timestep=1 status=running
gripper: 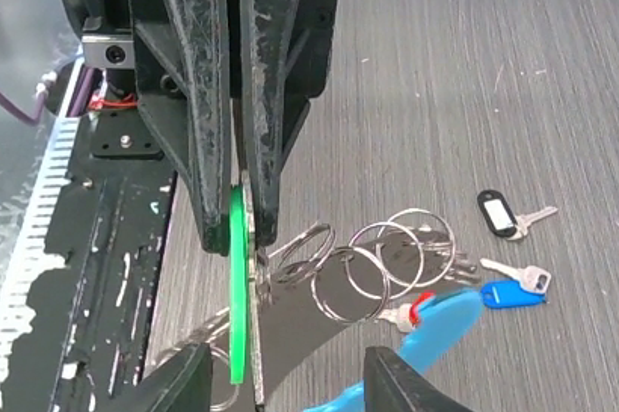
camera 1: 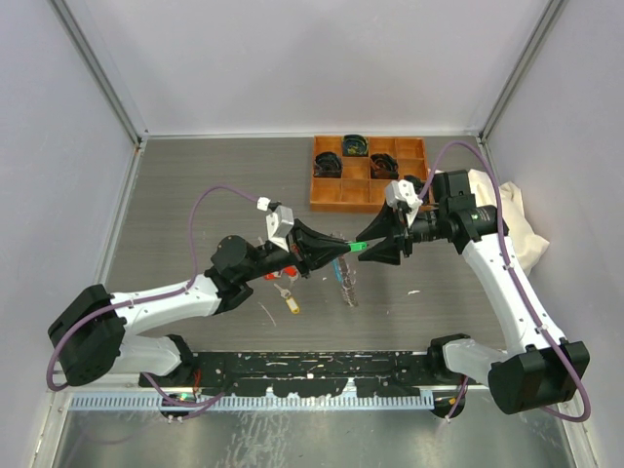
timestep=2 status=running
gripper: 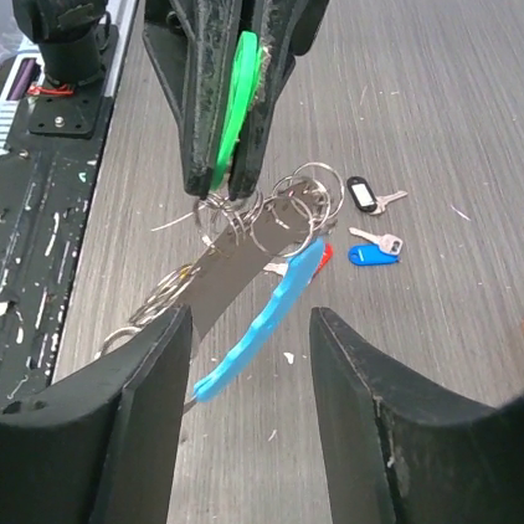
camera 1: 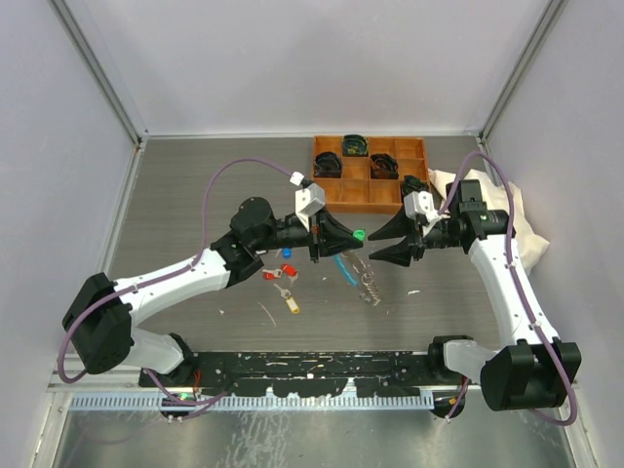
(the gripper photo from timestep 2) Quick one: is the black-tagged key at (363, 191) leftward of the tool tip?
No
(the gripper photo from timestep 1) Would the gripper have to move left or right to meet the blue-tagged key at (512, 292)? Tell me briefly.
Right, no doubt.
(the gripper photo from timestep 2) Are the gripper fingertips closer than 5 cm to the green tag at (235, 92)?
No
